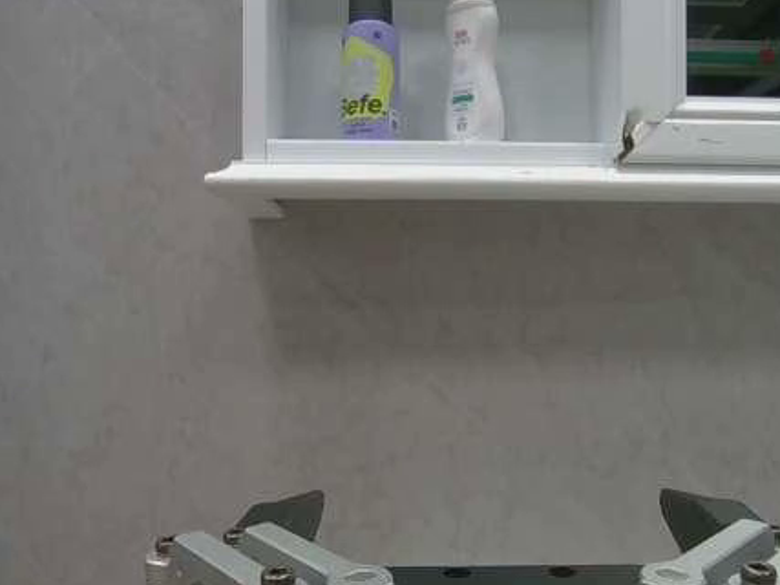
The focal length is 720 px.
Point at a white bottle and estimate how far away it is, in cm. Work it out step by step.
Location: (472, 28)
Edges: (450, 51), (495, 51)
Apparent span = 495 - 450 = 45 px
Real span ~ 3.5 cm
Depth = focal length * real span / apparent span = 720 * 3.5 / 45 = 56.0 cm
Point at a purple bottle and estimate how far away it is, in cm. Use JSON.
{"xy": [366, 64], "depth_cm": 53.5}
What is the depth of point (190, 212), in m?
0.620
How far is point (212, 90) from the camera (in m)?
0.620
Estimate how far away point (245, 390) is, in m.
0.622
